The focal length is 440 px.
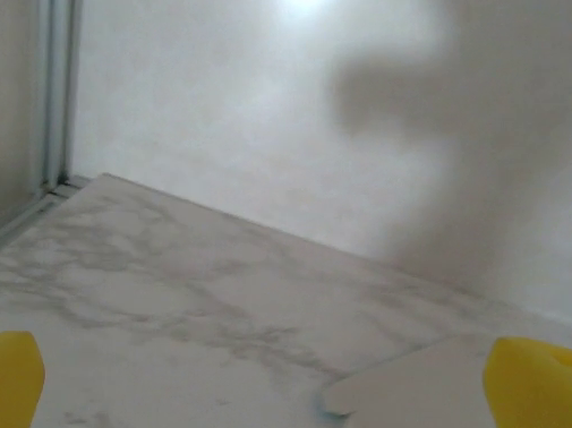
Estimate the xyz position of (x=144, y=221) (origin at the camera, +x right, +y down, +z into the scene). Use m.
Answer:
(-0.166, 0.009, 0.509)

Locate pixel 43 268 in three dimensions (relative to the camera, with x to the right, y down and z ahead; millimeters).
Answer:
(-224, 51, 394)

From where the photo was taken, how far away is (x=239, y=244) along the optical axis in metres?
0.527

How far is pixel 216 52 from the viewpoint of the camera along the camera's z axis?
1.602 ft

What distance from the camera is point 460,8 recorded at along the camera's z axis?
43.8 cm

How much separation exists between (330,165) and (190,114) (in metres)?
0.177

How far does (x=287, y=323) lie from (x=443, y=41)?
321mm

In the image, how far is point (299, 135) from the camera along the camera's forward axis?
52.0cm

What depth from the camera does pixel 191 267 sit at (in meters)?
0.462

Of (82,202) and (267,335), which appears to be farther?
(82,202)

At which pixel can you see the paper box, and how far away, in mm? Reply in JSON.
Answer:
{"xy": [432, 404], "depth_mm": 398}

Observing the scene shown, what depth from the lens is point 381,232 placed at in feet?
1.855

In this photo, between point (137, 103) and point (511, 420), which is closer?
point (511, 420)

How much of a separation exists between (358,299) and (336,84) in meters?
0.239

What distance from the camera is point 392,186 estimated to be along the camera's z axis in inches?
21.05

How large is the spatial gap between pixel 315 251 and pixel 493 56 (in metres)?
0.287

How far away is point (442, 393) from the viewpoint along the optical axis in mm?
413
